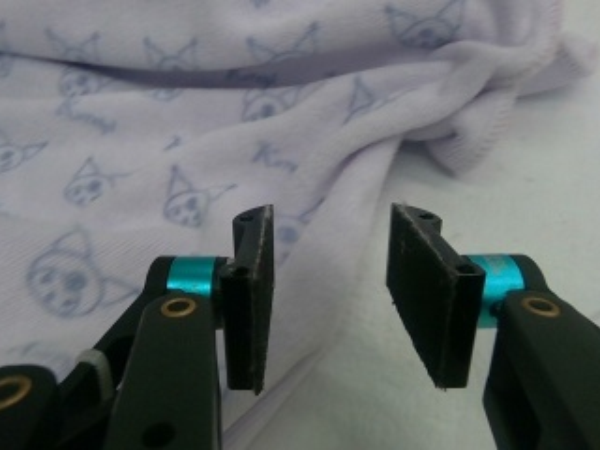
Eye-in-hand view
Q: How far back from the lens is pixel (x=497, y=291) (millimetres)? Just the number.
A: 76
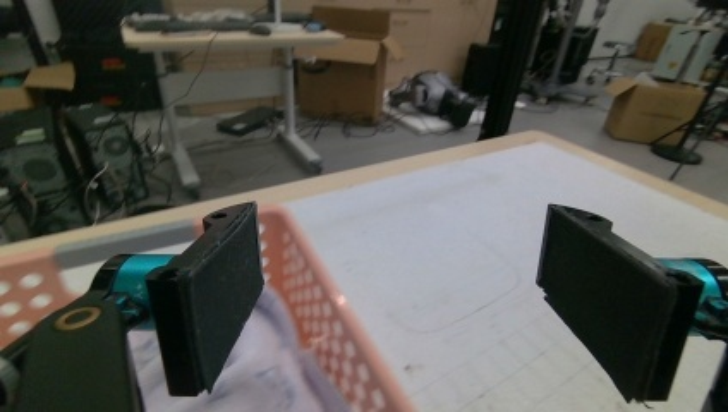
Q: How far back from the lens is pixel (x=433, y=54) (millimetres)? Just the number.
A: 2916
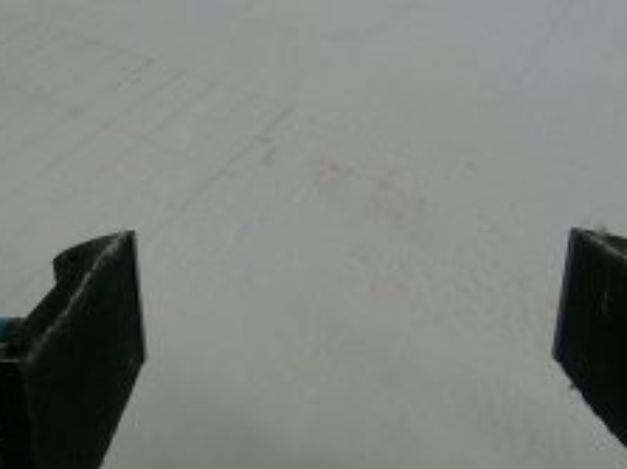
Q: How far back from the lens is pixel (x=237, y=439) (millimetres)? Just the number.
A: 152
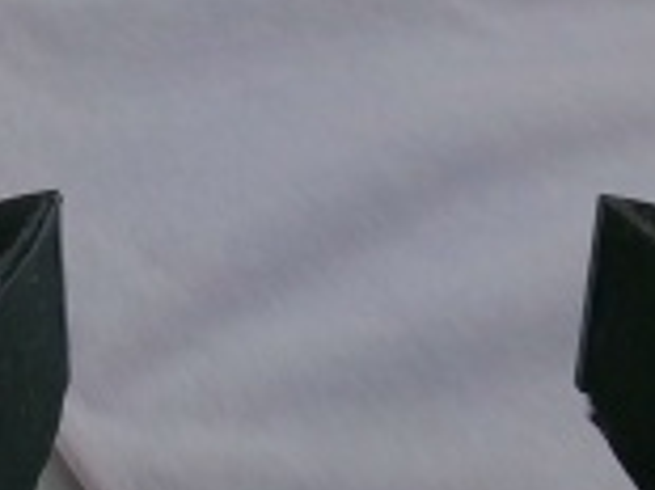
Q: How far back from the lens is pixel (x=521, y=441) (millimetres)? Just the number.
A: 180
